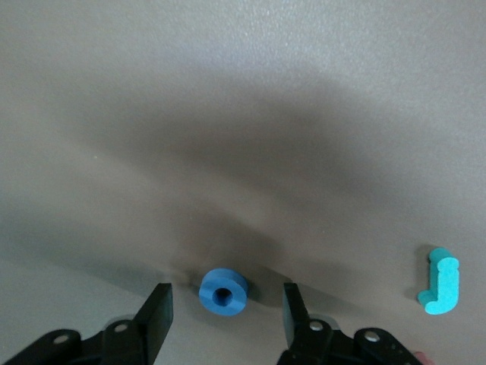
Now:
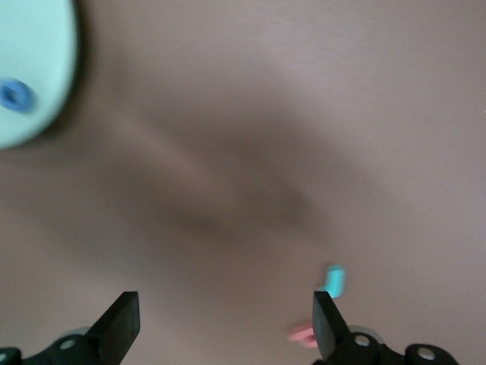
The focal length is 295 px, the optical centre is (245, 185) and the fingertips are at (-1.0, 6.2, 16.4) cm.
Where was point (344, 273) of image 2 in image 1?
[457, 263]
